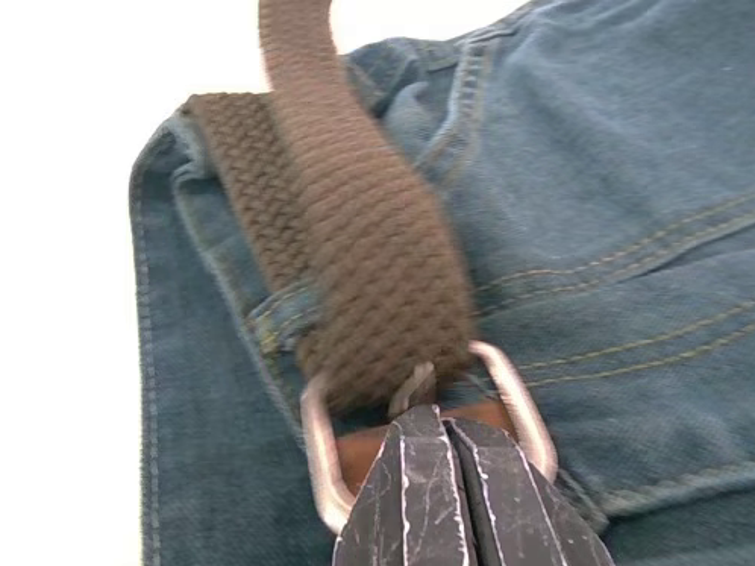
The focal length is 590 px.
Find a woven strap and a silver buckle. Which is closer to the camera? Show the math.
Woven strap: at (335, 211), depth ≈ 12.7 cm
Silver buckle: at (332, 496), depth ≈ 9.9 cm
Comparison: 9.9 < 12.7
Closer to the camera: silver buckle
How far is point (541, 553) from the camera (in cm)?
6.3
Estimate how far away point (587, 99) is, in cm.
20.6
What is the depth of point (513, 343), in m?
0.136
